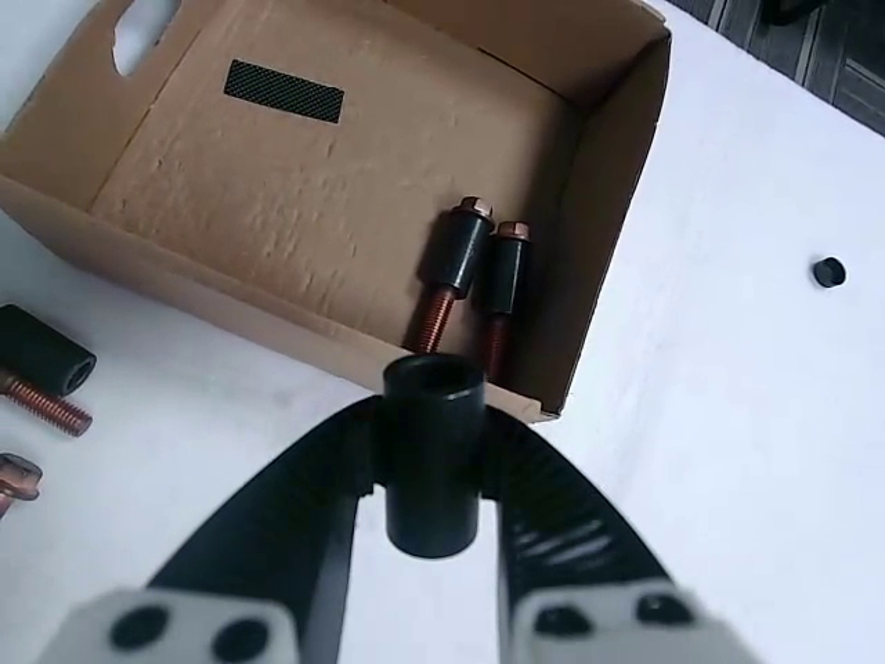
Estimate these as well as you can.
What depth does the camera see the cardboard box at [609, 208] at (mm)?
The distance between the lens and the cardboard box at [609, 208] is 253 millimetres.
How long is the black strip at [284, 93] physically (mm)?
The length of the black strip at [284, 93] is about 50 millimetres.
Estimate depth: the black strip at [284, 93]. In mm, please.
As far as I can tell, the black strip at [284, 93] is 278 millimetres from the camera.
